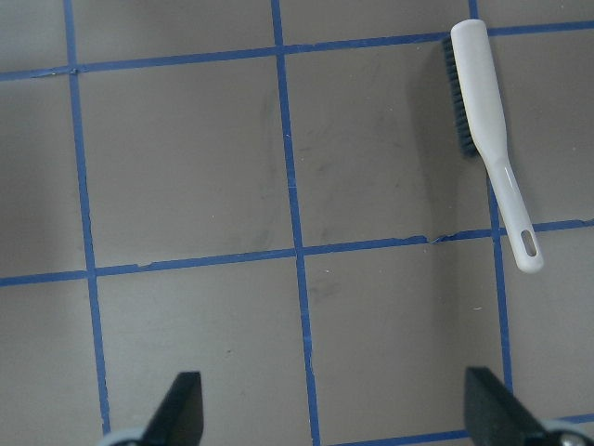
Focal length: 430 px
- depth of the point at (x=319, y=416)
(Unit: cm) Answer in a sentence.
- The camera is 51.6 centimetres from the point at (x=319, y=416).
- At what distance from the camera does the point at (x=497, y=27) appear? (Unit: cm) Tell me briefly.
- Somewhere near 51.7 centimetres.
- What's the camera's distance to the point at (x=444, y=417)? (Unit: cm) Answer in a sentence.
- It's about 52.0 centimetres away.
- Check: the point at (x=171, y=216) nearer than 20 centimetres to camera? True or false?
- false
- From where this photo was taken, how far away is the point at (x=319, y=337)? (Unit: cm) Answer in a sentence.
- That's 51.5 centimetres.
- Compute the depth of the point at (x=321, y=199) in camera coordinates. (Unit: cm) Tell me briefly.
- Around 51.3 centimetres.
- Is it more than 100 centimetres from the camera to the point at (x=258, y=389)? True or false?
- false
- The point at (x=321, y=199) to the point at (x=444, y=417), how far? (Unit: cm) Tell me briefly.
- Best guess: 30.4 centimetres.
